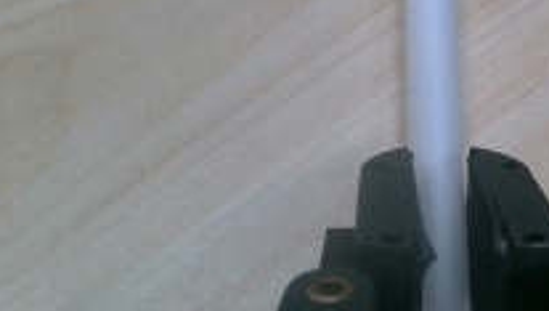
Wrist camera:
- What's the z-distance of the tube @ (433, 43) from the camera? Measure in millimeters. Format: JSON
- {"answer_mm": 122}
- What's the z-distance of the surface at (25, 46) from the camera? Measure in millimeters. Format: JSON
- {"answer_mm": 132}
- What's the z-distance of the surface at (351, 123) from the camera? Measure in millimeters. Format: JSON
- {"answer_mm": 123}
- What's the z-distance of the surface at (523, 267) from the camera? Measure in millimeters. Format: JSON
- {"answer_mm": 69}
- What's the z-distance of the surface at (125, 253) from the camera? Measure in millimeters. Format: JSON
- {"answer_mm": 114}
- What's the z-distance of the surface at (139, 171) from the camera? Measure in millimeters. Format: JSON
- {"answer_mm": 120}
